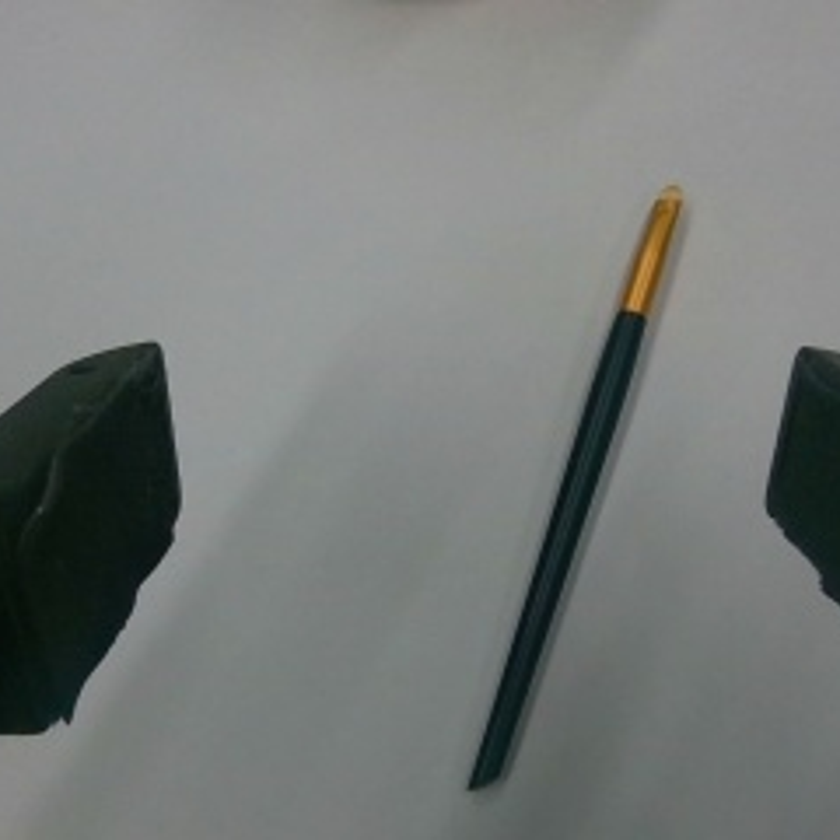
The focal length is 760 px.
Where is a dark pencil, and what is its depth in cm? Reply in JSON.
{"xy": [575, 488], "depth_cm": 16.9}
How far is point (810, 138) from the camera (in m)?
0.20
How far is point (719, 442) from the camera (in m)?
0.17
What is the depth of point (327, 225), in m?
0.22
